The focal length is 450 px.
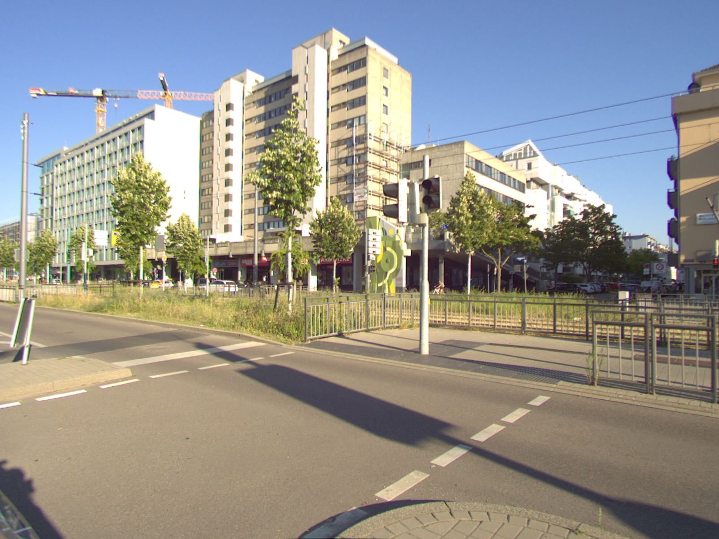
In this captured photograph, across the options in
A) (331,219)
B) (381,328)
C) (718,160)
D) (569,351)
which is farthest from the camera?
(718,160)

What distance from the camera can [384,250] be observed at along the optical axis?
47476 mm

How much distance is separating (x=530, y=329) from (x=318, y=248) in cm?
1623

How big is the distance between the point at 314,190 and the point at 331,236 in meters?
15.3

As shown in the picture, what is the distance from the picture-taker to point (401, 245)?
151 ft

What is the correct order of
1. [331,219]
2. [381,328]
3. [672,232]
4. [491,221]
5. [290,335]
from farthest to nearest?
[672,232], [331,219], [491,221], [381,328], [290,335]

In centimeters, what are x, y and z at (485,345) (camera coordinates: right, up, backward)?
(257, -150, -922)

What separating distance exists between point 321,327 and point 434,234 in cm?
4568

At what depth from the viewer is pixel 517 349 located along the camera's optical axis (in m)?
8.70

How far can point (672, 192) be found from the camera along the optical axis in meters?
41.4

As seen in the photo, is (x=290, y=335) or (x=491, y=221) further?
(x=491, y=221)

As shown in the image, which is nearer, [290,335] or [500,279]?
[290,335]

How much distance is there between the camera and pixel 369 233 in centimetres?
4160

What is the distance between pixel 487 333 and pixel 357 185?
183 ft

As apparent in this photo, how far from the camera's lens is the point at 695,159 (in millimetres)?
34039

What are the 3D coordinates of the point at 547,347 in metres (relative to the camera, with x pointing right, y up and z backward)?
(3.68, -1.49, -8.96)

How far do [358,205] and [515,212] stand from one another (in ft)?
85.9

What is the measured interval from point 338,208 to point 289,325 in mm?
18357

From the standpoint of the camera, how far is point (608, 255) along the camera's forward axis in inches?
2778

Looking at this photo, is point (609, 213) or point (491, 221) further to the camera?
point (609, 213)

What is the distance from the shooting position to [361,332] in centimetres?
1073

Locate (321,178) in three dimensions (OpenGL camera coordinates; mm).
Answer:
(-1138, 2636, -13304)

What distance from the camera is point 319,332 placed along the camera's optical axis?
975 centimetres
